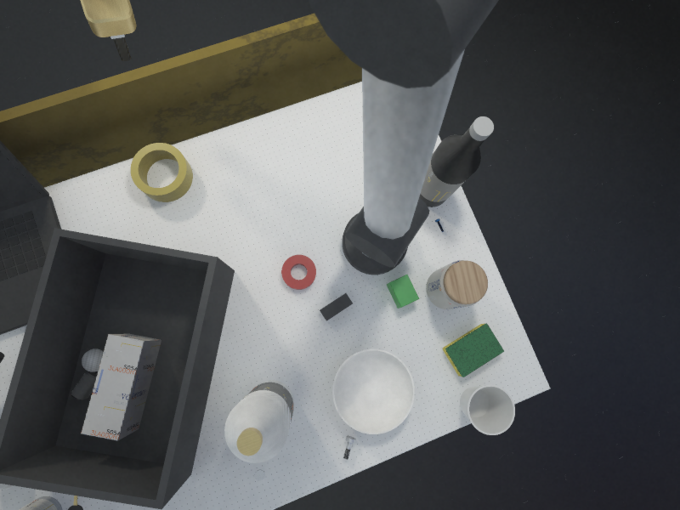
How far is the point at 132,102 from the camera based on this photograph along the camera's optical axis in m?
0.905

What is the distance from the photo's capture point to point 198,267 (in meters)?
0.852

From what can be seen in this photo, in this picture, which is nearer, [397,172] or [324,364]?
[397,172]

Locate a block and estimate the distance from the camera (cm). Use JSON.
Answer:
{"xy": [336, 307], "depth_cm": 89.3}

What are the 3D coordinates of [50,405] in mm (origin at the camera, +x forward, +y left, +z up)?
(798, 496, -257)

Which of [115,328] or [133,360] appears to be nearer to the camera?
[133,360]

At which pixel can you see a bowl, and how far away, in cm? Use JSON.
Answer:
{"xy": [373, 391], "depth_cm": 88.7}

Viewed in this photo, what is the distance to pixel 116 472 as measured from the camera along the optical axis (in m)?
0.764

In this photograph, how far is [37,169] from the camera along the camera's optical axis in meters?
1.005

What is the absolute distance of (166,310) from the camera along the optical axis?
89.0cm

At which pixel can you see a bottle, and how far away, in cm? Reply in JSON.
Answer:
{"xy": [455, 162], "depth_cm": 75.0}

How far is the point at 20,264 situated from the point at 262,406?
0.584 meters

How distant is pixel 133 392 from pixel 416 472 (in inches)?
44.24

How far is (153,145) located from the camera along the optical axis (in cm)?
89.4

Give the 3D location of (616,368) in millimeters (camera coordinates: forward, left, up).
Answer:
(1681, -998, -409)

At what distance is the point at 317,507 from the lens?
1.546m

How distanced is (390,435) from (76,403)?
1.910 feet

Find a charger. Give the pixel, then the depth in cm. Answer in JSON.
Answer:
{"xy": [84, 386], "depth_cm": 82.5}

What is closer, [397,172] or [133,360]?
[397,172]

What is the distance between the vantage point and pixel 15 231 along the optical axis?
88.7 cm

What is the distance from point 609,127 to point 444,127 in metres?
0.663
